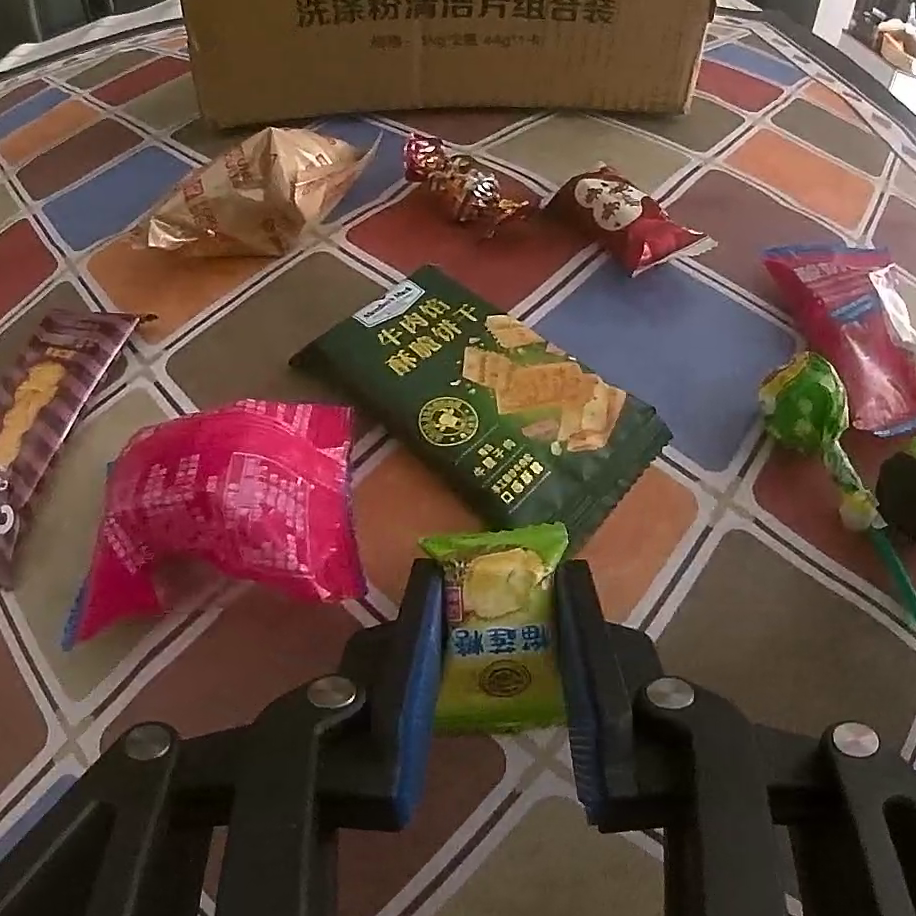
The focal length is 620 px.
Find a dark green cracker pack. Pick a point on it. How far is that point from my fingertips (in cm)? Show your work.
Where the fingertips would meet: at (497, 582), depth ≈ 13.1 cm
Dark green cracker pack: at (497, 403), depth ≈ 14.6 cm
Forward = object depth - fingertip depth = 14.6 - 13.1 = 1.5 cm
Right of the fingertips ≈ 0.0 cm
Down from the fingertips ≈ -3.9 cm
Straight-line distance = √(forward² + right² + down²) = √(1.5² + 0.0² + (-3.9)²) = 4.2 cm
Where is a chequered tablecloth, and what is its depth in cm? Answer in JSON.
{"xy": [707, 363], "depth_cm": 17.1}
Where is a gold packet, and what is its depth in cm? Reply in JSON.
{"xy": [257, 193], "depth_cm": 16.8}
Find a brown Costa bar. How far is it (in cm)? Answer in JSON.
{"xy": [27, 433], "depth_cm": 13.6}
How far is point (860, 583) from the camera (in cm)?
13.0
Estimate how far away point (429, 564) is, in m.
0.116
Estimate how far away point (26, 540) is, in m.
0.126
